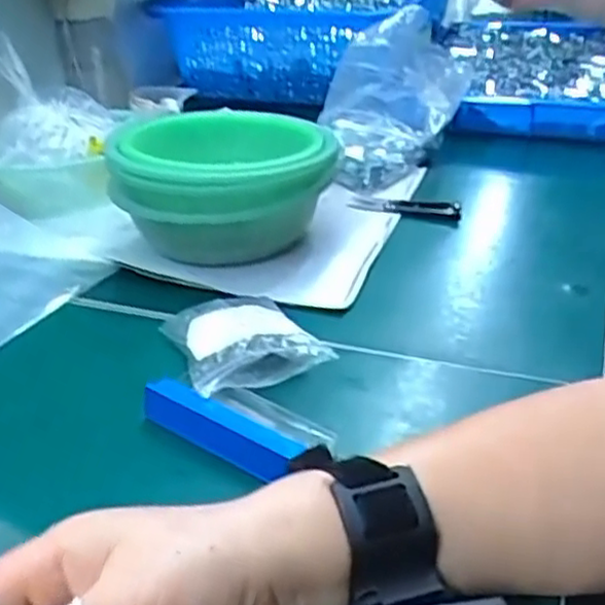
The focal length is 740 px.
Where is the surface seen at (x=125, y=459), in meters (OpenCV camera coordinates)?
(-0.104, 0.092, 0.432)

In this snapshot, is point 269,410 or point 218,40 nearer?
point 269,410

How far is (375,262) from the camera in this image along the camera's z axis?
612 millimetres

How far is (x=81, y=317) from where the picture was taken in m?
0.547

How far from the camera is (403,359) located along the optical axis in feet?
1.591

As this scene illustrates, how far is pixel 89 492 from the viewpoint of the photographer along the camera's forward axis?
1.384ft

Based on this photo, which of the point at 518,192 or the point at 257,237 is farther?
the point at 518,192

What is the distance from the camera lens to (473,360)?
484 mm

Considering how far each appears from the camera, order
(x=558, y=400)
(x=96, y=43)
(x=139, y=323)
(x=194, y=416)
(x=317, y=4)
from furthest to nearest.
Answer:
1. (x=317, y=4)
2. (x=96, y=43)
3. (x=139, y=323)
4. (x=194, y=416)
5. (x=558, y=400)

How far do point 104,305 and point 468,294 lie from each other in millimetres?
277

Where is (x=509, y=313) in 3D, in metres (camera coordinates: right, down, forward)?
(0.148, 0.008, 0.536)

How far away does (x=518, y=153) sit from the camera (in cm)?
79.9

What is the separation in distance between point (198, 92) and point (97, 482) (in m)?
0.671

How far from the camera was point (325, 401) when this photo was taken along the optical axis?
443 millimetres

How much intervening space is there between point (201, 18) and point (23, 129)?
0.340m

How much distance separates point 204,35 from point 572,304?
2.003 feet

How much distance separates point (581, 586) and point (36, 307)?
0.415m

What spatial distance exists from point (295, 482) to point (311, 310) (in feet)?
0.822

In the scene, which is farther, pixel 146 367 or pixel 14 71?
pixel 14 71

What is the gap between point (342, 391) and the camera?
1.488 feet

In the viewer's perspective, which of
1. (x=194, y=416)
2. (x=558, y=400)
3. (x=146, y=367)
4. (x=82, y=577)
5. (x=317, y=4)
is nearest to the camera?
(x=82, y=577)

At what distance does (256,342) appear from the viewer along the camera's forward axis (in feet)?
1.480

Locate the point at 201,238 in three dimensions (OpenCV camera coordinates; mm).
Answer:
(-80, -51, 581)
